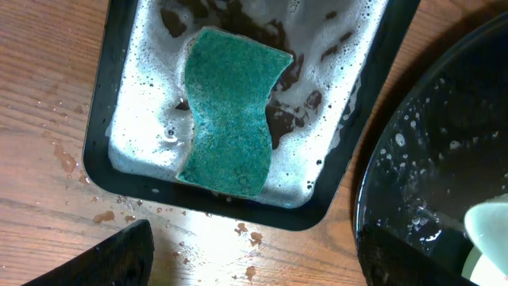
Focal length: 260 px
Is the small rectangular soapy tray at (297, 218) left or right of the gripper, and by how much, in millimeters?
The arm's lateral step to align the jaws with the small rectangular soapy tray at (297, 218) is 36 millimeters to the right.
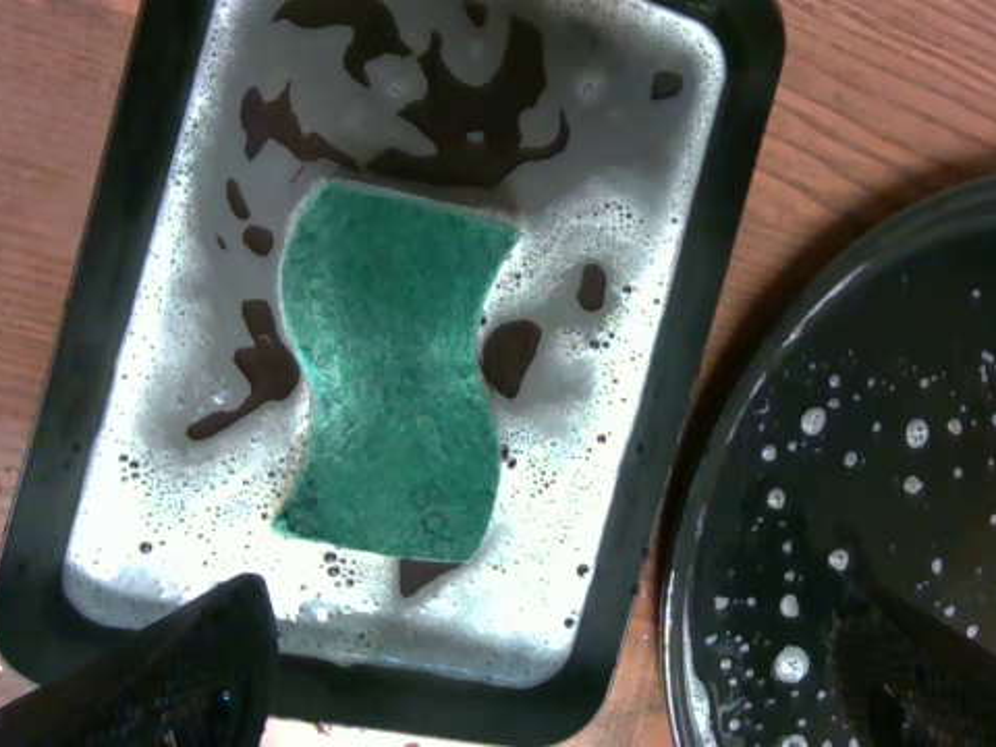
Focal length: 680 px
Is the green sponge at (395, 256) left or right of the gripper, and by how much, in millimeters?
The arm's lateral step to align the jaws with the green sponge at (395, 256) is 50 millimeters to the left.
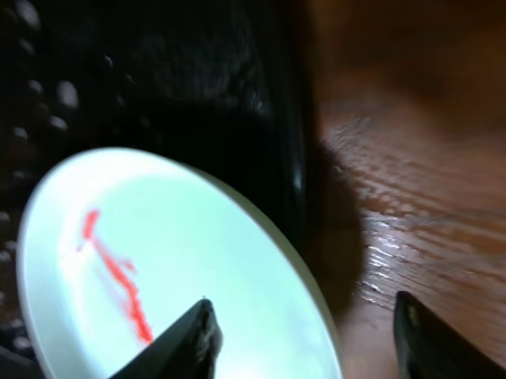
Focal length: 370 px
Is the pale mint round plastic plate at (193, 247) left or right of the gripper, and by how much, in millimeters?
The arm's lateral step to align the jaws with the pale mint round plastic plate at (193, 247) is 44 millimeters to the left.
